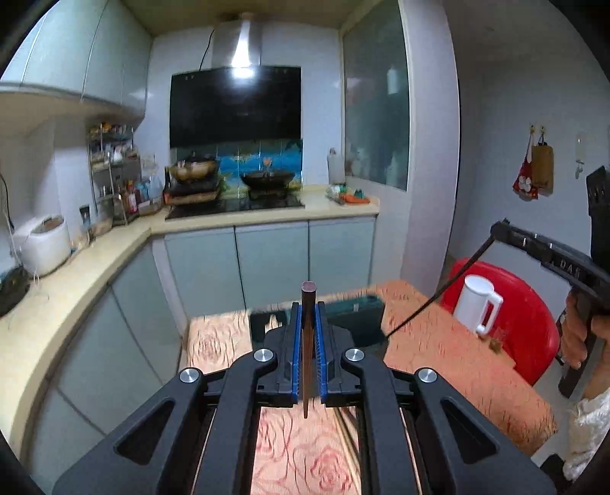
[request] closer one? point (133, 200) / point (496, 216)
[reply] point (133, 200)
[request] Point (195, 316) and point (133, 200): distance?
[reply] approximately 791 mm
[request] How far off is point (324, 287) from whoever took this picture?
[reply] approximately 1336 mm
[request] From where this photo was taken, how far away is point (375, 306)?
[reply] approximately 349 mm
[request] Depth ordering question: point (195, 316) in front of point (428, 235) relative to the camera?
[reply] no
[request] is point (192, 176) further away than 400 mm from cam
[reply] yes
